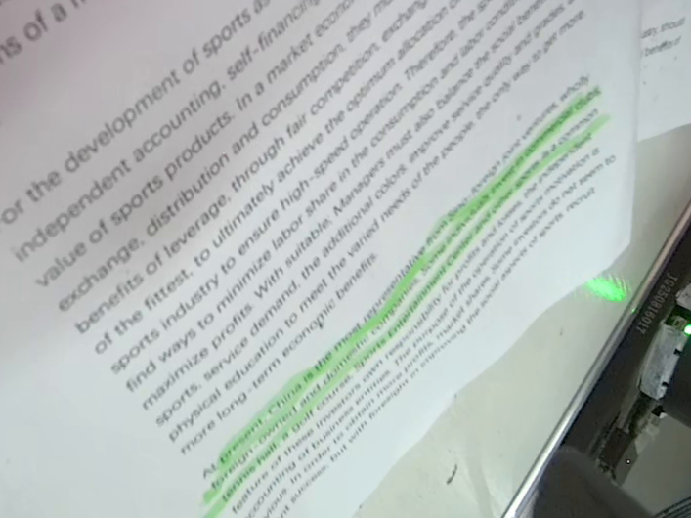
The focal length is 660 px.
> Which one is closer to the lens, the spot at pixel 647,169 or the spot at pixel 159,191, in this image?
the spot at pixel 159,191
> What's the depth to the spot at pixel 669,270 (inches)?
14.4 in
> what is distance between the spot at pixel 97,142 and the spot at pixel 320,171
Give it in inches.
2.1 in
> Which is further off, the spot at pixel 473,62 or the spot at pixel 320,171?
the spot at pixel 473,62
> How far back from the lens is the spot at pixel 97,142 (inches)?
3.7 in
